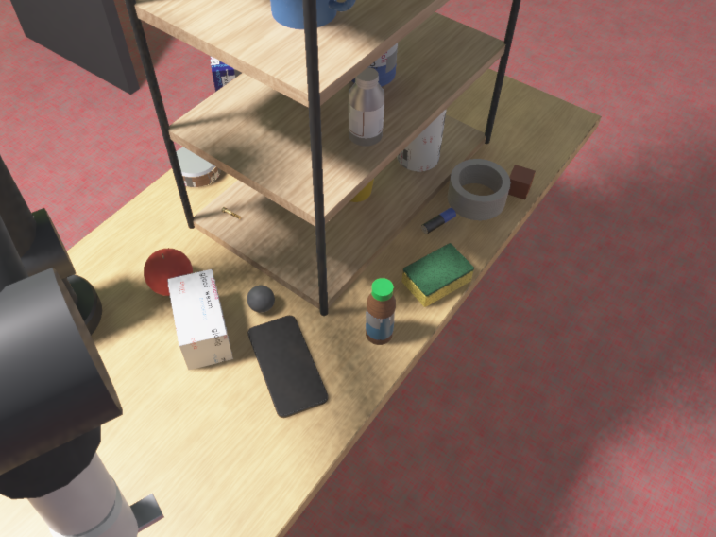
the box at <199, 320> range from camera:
977mm.
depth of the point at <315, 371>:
1001mm.
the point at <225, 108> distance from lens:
1031mm.
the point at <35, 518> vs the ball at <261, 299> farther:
The ball at <261, 299>.
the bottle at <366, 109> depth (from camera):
932mm.
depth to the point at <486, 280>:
1973mm.
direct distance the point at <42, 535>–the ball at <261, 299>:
422mm.
